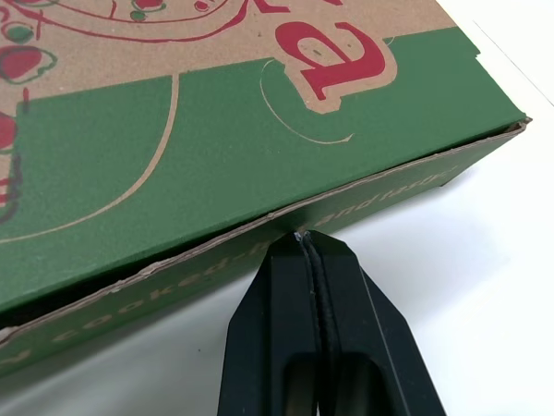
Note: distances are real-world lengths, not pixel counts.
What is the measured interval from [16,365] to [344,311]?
0.087 meters

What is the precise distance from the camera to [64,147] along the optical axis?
75 mm

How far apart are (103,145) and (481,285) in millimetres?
140

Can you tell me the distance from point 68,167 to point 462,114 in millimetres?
107

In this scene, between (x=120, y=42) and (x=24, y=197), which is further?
(x=120, y=42)

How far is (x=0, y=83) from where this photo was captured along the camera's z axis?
78 mm

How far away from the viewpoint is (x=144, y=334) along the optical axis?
0.356 feet

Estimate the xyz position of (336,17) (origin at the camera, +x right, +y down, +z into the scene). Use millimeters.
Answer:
(19, -62, 116)

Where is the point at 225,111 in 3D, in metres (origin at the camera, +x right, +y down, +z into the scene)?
(-0.012, -0.023, 0.088)

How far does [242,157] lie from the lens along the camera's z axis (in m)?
0.083

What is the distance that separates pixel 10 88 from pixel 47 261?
0.138 feet

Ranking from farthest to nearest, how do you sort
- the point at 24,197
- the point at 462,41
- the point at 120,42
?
the point at 462,41, the point at 120,42, the point at 24,197

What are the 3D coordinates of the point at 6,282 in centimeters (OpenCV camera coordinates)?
(-4.6, 1.3, 6.1)

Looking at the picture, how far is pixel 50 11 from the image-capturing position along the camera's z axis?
8.9 centimetres

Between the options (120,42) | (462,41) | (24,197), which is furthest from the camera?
(462,41)

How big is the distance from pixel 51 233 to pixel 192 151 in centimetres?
3.2

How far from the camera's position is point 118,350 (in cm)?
10.5

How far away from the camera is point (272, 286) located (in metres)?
0.070

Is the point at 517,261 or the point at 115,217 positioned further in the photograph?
the point at 517,261

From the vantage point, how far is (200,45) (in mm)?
95

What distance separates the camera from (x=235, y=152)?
0.272ft

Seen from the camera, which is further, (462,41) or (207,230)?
(462,41)

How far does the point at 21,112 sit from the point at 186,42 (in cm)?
4.3
